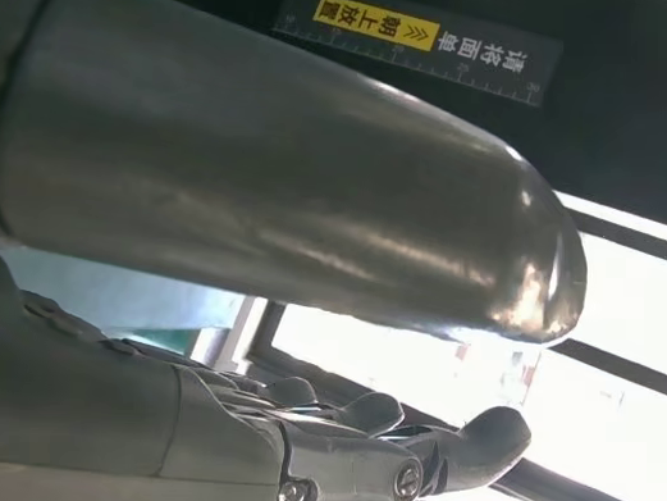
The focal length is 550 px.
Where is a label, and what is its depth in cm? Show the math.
Position in the image: (497, 59)
Edges: (409, 68), (427, 6)
Apparent size = √((427 - 409)² + (68 - 6)²) = 65 px
Real size ≈ 4.5 cm
Distance from the camera = focal length · real size / apparent size = 550 · 4.5 / 65 = 38.1 cm
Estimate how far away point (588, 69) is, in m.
0.350
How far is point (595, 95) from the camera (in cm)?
34.7
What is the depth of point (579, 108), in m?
0.348
